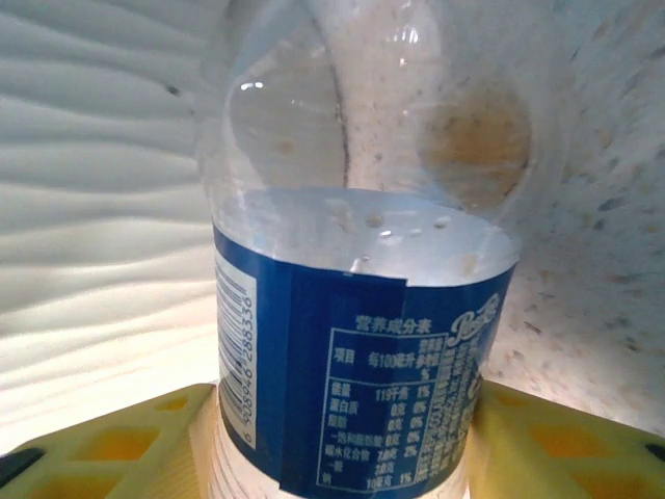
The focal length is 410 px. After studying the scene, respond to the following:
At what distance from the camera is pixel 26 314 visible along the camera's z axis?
96 mm

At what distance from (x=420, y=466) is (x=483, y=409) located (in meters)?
0.020

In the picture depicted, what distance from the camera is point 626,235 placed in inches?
3.49

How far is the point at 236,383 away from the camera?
72 millimetres

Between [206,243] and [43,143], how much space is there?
0.047m

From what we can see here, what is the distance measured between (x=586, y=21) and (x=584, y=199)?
1.57 inches

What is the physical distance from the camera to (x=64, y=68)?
0.322 ft

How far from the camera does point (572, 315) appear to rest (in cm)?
9.9

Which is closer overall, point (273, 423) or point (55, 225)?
point (273, 423)

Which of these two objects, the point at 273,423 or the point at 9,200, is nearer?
the point at 273,423

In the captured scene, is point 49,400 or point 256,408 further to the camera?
point 49,400

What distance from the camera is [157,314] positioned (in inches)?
4.84

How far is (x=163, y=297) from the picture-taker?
0.122m

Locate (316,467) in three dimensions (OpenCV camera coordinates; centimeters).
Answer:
(-0.3, 3.5, 6.5)

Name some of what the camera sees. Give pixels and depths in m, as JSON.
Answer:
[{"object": "blue-label bottle", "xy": [342, 343], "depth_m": 0.058}]

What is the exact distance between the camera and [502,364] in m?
0.116

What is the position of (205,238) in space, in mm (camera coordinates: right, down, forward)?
(-39, -5, 123)
